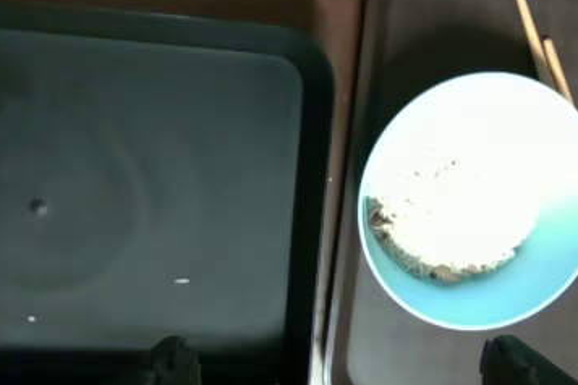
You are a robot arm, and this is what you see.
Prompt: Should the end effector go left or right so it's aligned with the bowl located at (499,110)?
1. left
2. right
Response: 2

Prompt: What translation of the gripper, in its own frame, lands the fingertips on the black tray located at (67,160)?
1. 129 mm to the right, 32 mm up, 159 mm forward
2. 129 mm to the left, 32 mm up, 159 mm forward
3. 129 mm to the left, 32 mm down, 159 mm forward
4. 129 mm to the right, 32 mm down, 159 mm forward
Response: 3

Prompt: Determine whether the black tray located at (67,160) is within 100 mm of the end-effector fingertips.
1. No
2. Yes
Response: 1

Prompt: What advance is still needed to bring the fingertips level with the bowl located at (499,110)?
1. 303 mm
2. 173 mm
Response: 2

